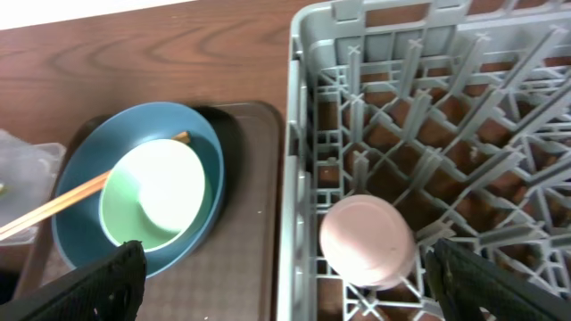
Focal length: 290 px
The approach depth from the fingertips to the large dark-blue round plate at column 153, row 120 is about 27.4 centimetres.
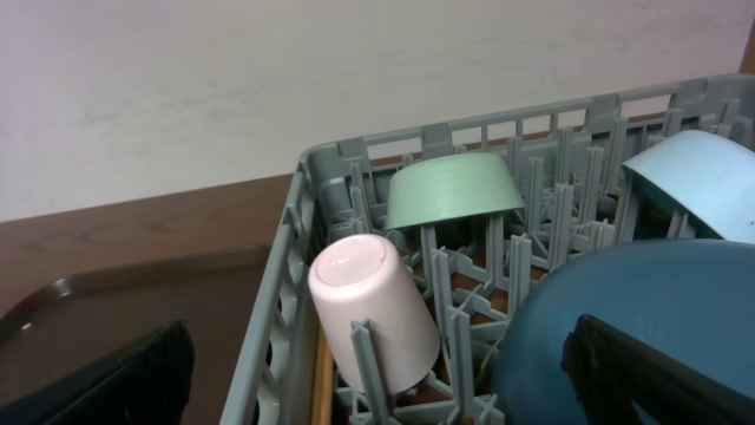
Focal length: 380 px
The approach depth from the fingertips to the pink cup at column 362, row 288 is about 10.3 centimetres.
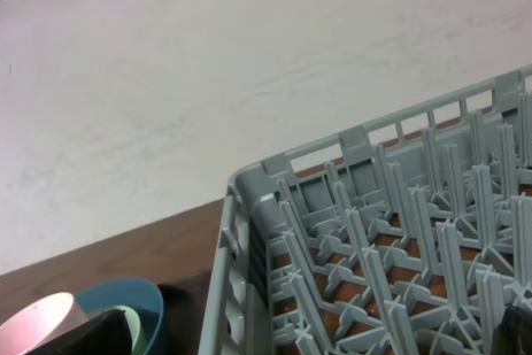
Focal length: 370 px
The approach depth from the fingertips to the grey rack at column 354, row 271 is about 23.2 centimetres.
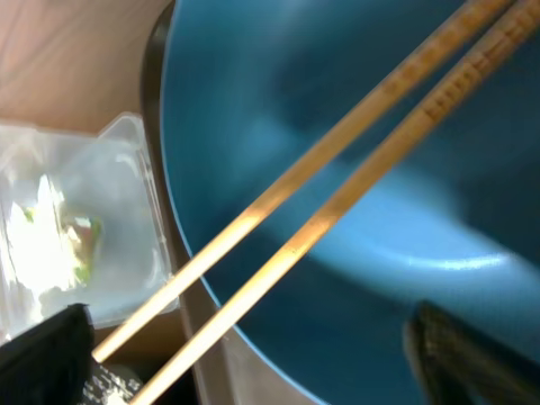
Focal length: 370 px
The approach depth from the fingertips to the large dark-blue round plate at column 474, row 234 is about 4.4 centimetres.
